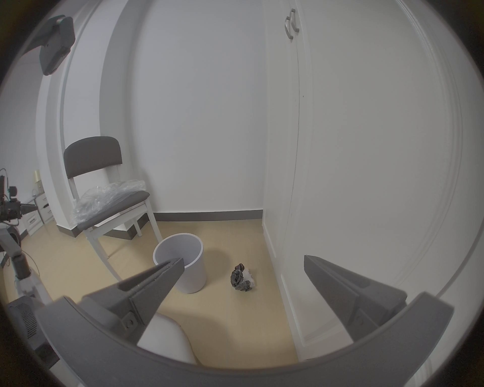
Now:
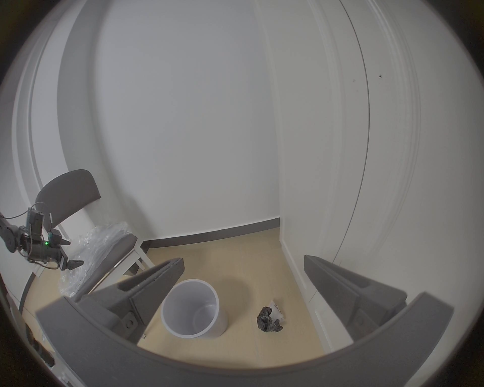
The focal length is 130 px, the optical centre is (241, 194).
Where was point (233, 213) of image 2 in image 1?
[227, 198]
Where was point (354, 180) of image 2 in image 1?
[294, 154]
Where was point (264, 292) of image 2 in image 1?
[241, 263]
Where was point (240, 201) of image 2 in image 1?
[234, 189]
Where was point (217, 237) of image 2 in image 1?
[210, 218]
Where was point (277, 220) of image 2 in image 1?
[261, 211]
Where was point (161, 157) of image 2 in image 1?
[178, 142]
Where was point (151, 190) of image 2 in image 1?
[164, 168]
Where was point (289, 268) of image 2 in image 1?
[266, 249]
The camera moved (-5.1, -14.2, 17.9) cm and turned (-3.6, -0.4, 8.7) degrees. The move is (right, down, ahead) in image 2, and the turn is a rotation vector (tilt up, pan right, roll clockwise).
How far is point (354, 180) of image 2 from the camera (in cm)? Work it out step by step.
In image 1: (294, 154)
Lens distortion: too large to triangulate
Depth by eye ~ 17.7 cm
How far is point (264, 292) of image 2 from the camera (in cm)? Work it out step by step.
In image 1: (241, 263)
Lens distortion: too large to triangulate
Depth by eye ~ 56.8 cm
